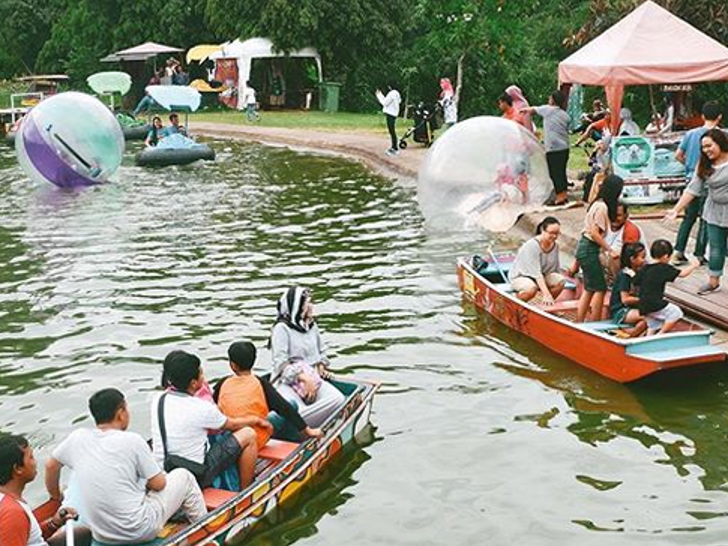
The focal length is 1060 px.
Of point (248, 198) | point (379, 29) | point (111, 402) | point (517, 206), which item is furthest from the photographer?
point (379, 29)

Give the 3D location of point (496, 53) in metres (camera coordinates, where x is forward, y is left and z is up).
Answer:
(42.18, -5.25, 8.73)

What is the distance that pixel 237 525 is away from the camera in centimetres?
880

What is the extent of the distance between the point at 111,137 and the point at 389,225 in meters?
7.46

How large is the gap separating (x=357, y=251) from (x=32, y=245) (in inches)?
264

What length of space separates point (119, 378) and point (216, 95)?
43.2 metres

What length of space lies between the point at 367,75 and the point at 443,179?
113 ft

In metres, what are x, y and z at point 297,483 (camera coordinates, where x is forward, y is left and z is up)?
(9.71, 0.61, -1.94)

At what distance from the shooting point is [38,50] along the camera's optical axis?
6489 cm

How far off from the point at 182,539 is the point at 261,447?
6.10 feet

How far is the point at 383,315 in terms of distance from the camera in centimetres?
1559

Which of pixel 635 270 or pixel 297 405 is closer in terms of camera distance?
pixel 297 405

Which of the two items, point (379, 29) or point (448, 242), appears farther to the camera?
point (379, 29)

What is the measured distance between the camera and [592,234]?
504 inches

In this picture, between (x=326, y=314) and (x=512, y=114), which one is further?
(x=512, y=114)

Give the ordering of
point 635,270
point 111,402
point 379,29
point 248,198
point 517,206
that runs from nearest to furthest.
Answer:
point 111,402 → point 635,270 → point 517,206 → point 248,198 → point 379,29

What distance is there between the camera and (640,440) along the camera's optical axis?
1080 cm

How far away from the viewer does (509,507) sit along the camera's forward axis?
941 cm

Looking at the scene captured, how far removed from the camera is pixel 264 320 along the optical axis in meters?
15.4

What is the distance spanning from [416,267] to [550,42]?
3149 centimetres

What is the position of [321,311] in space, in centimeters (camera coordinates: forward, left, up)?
(1594, 63, -58)

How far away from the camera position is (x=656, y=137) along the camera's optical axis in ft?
70.5

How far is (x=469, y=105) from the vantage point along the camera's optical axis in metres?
44.7
